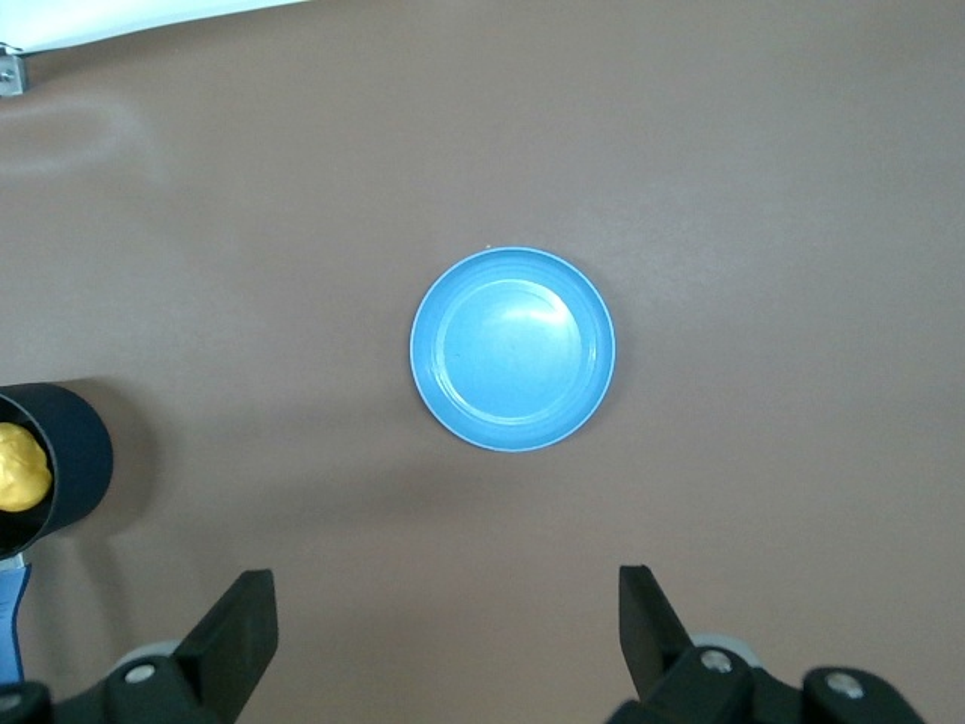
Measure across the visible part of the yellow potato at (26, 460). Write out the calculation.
Actual size ~ 8.0 cm
Endpoints: (26, 430), (26, 509)
Size in the image = 509 - 430 = 79 px
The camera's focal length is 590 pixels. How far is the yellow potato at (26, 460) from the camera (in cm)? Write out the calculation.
Distance from the camera = focal length * actual size / size in the image = 590 * 8.0 / 79 = 59.7 cm
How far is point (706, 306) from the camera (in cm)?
56.6
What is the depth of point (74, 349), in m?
0.619
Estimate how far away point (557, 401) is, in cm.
57.3
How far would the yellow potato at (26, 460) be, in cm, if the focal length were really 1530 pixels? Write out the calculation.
Distance from the camera = focal length * actual size / size in the image = 1530 * 8.0 / 79 = 154.9 cm
